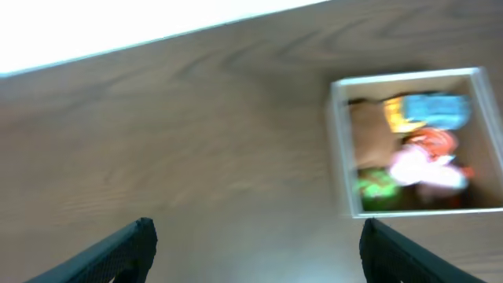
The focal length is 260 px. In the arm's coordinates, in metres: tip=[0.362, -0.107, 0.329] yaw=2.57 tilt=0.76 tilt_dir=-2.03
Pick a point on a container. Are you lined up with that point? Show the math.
Container: pixel (464, 81)
Spot straight below the gripper: (275, 222)
Offset right in the picture ≈ 0.276 m
Offset up in the picture ≈ 0.195 m
Picture right, in the arm's axes = (cos(yaw), sin(yaw)) = (cos(2.57), sin(2.57)) = (-0.841, 0.541)
Picture up, in the arm's axes = (-sin(yaw), cos(yaw)) = (-0.541, -0.841)
Move = offset right · picture right + offset up · picture up = 0.276 · (-0.841, 0.541) + 0.195 · (-0.541, -0.841) = (-0.338, -0.015) m
Target = tip + move = (0.362, -0.107) + (-0.338, -0.015) = (0.024, -0.122) m
Distance to move = √((-0.338)² + (-0.015)²) = 0.338 m
Lined up (within 0.02 m)? 0.338 ≥ 0.02, so no
